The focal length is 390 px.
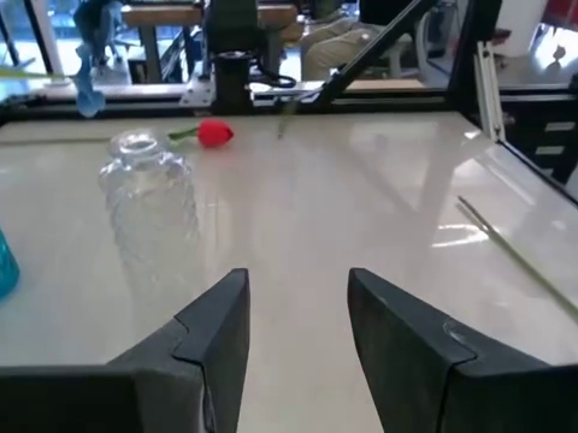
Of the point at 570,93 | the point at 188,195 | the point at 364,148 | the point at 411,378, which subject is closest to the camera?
the point at 411,378

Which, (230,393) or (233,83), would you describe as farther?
(233,83)

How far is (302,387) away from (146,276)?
0.396 ft

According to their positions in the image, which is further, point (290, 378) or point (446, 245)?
point (446, 245)

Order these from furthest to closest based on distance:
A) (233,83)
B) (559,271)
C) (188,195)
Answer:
(233,83)
(559,271)
(188,195)

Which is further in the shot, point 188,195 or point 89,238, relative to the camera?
point 89,238

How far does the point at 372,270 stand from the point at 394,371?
0.864ft

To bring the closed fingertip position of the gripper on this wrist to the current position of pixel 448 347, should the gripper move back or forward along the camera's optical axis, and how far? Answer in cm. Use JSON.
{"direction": "back", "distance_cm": 4.5}

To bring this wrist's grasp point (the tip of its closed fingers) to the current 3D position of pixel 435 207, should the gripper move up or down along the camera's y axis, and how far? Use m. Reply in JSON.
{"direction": "up", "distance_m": 0.030}

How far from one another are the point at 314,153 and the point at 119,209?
0.337 m

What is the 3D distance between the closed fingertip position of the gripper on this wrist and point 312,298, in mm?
201

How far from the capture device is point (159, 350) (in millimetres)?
61

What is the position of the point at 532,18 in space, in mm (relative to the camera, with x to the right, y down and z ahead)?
(2168, -1769, 3619)

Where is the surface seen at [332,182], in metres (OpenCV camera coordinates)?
(0.050, -0.040, 0.455)

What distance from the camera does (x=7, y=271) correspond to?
291mm

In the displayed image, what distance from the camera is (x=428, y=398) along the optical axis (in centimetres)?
6.5

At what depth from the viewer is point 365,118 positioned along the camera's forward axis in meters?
0.616

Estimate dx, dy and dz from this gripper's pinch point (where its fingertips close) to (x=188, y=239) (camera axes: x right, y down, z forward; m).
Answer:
(-0.063, -0.006, 0.121)

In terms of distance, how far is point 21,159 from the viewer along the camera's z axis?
1.572ft

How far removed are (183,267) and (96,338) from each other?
0.302ft

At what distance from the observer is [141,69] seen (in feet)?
7.515

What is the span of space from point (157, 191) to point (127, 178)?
17 mm

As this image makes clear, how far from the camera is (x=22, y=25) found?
10.951 feet

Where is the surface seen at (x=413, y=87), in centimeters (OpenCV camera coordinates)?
(21.4, -22.5, 69.2)

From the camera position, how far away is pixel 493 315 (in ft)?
0.985

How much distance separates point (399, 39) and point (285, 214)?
352mm

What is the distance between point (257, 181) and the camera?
0.453 m
